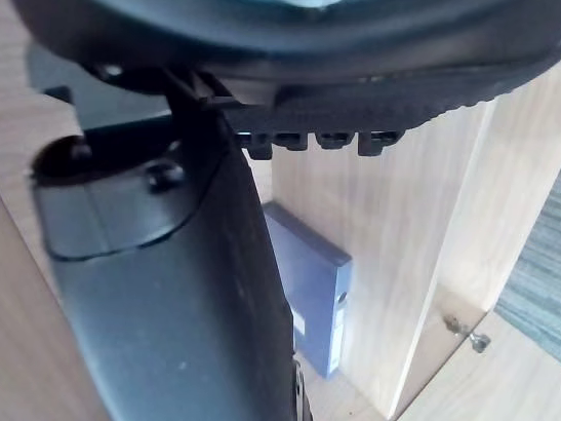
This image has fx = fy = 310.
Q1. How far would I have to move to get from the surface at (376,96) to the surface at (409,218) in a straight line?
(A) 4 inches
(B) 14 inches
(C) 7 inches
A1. (B)

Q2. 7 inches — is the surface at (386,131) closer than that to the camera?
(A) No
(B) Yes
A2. (B)

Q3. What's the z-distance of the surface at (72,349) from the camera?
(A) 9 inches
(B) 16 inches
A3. (B)

